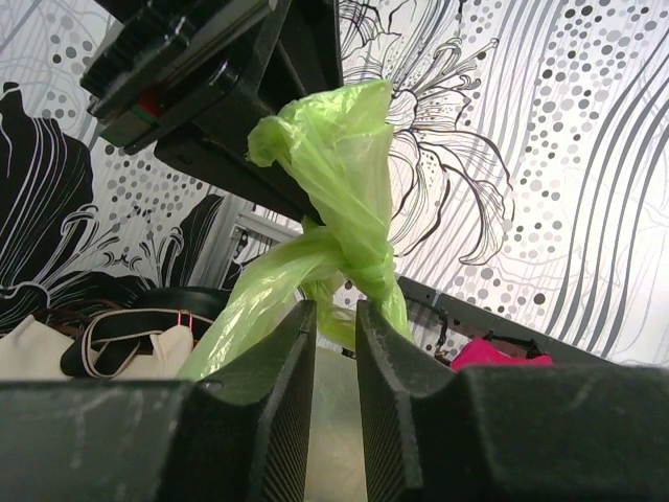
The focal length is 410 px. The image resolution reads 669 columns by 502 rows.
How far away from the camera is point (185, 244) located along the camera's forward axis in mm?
770

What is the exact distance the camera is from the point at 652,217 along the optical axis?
53.3 centimetres

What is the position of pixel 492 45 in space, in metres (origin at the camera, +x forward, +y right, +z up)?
(0.654, 0.255, 0.344)

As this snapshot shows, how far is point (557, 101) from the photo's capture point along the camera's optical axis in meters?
0.60

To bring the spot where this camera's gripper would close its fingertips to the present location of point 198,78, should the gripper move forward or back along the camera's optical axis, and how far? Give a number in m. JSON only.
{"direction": "back", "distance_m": 0.046}

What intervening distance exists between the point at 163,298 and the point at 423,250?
16.73 inches

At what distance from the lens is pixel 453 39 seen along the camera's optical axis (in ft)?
2.25

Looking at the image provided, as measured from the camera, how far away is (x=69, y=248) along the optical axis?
0.59 metres

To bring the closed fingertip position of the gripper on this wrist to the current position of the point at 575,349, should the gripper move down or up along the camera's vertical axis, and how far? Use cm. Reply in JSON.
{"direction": "down", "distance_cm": 10.3}

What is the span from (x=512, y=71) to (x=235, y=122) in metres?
0.66

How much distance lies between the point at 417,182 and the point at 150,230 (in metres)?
0.46

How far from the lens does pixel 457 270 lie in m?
0.63

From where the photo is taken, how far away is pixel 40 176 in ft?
1.71

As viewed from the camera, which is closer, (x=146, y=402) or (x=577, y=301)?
(x=146, y=402)

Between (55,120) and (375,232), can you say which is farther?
(55,120)

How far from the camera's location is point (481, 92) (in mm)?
652

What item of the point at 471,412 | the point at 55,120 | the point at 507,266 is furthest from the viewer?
the point at 507,266

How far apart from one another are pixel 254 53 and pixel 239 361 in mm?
77

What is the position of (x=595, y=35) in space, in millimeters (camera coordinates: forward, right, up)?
(592, 382, 327)

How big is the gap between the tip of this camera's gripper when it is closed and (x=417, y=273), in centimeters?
52.7

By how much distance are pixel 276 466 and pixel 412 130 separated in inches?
27.33

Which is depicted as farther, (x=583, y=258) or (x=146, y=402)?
(x=583, y=258)

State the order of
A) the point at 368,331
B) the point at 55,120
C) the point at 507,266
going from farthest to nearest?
the point at 507,266, the point at 55,120, the point at 368,331

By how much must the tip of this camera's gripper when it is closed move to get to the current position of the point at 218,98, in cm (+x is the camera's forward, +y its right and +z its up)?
(-4.6, -3.0, 5.9)

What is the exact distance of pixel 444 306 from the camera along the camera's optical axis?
59.6 centimetres

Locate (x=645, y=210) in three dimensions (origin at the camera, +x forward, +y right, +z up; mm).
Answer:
(538, 415, 62)

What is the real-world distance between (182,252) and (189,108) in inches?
28.17
